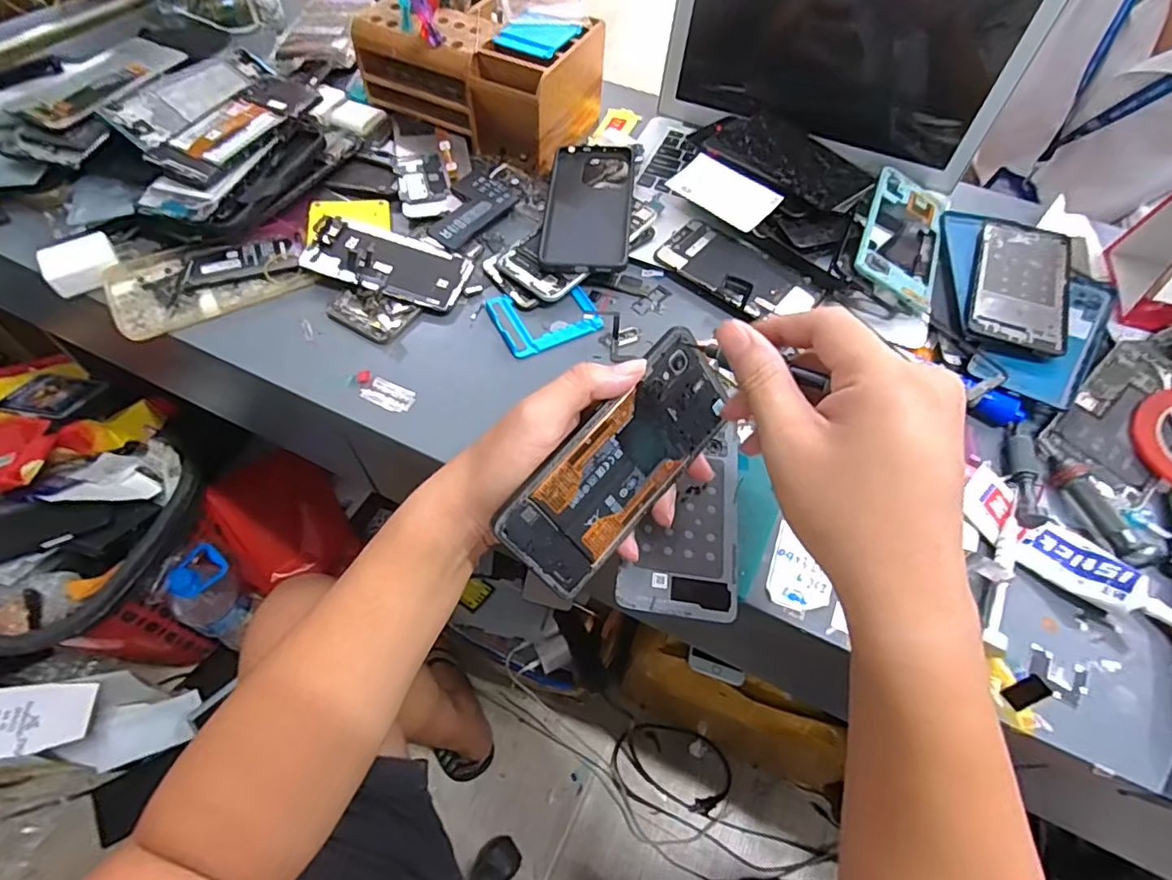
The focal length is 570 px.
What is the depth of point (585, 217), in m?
0.53
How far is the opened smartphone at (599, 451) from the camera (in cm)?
33.4
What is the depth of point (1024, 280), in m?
0.49
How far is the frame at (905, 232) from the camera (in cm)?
52.1
